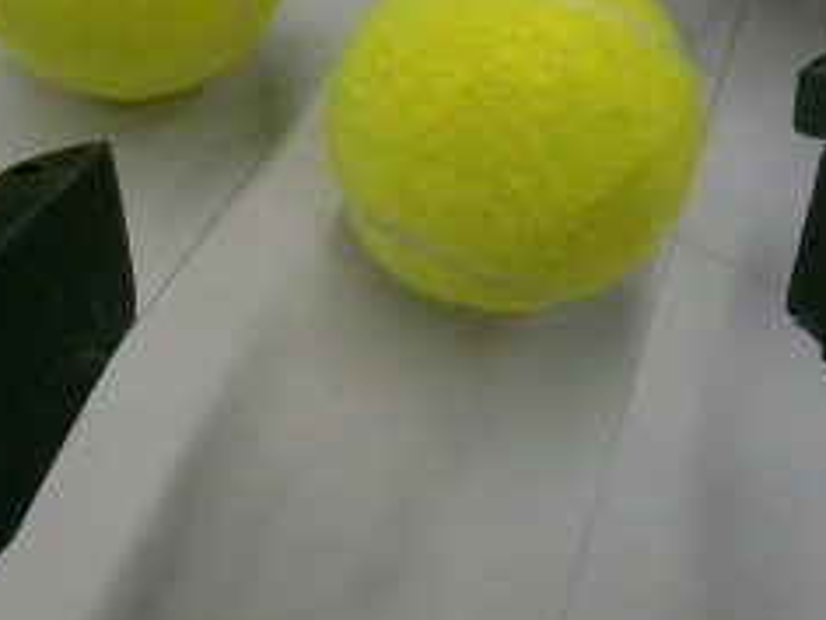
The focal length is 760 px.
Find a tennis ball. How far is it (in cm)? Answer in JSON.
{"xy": [512, 99], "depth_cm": 11.0}
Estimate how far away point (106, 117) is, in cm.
16.6
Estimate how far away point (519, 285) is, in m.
0.125
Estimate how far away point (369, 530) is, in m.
0.131
